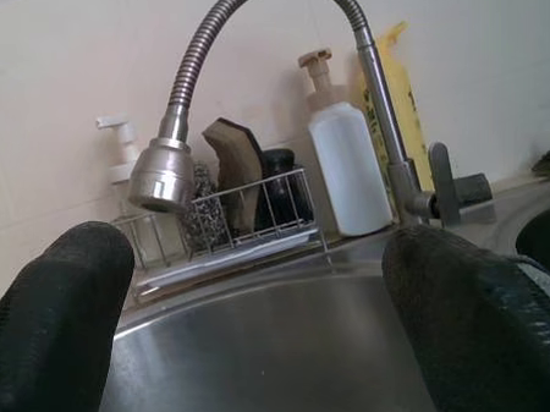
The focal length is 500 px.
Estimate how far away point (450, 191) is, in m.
0.394
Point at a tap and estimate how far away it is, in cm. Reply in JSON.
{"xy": [160, 182], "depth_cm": 29.0}
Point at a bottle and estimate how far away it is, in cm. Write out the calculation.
Location: (337, 125)
Edge pixels: (316, 52), (368, 233)
Size in the image = √((368 - 316)² + (233 - 52)²) = 188 px
True size ≈ 18.5 cm
Distance = focal length × true size / size in the image = 500 × 18.5 / 188 = 49.2 cm
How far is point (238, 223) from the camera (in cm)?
48.6
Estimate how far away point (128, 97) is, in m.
0.540
